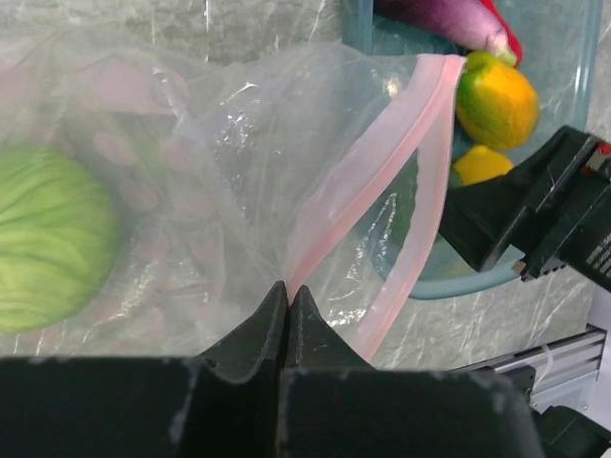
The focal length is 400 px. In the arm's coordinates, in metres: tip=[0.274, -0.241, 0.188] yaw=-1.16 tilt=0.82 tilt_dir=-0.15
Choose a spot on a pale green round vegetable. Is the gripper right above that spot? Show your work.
Pale green round vegetable: pixel (33, 238)
Where the gripper would land: (186, 222)
Error right in the image ≈ -0.092 m
Error up in the image ≈ 0.009 m, after correcting for the viewing angle (in raw pixels, the point is below the landing spot)
Image right, in the arm's axes = (cos(yaw), sin(yaw)) = (cos(-1.16), sin(-1.16)) = (0.399, -0.917)
Image up, in the arm's axes = (-sin(yaw), cos(yaw)) = (0.917, 0.399)
Move = error right × image right + error up × image up = -0.092 × (0.399, -0.917) + 0.009 × (0.917, 0.399) = (-0.028, 0.088) m
Goal = tip + move = (0.274, -0.241) + (-0.028, 0.088) = (0.246, -0.153) m
Length of the move = √((-0.028)² + 0.088²) = 0.092 m
Lined up (within 0.02 m)? 0.092 ≥ 0.02, so no
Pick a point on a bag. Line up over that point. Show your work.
Bag: pixel (240, 171)
Where the gripper would land: (186, 222)
Error right in the image ≈ 0.044 m
Error up in the image ≈ 0.039 m
Image right, in the arm's axes = (cos(yaw), sin(yaw)) = (cos(-1.16), sin(-1.16)) = (0.399, -0.917)
Image up, in the arm's axes = (-sin(yaw), cos(yaw)) = (0.917, 0.399)
Move = error right × image right + error up × image up = 0.044 × (0.399, -0.917) + 0.039 × (0.917, 0.399) = (0.053, -0.025) m
Goal = tip + move = (0.274, -0.241) + (0.053, -0.025) = (0.327, -0.266) m
Length of the move = √(0.053² + (-0.025)²) = 0.059 m
Lined up before the move (within 0.02 m)? 0.059 ≥ 0.02, so no
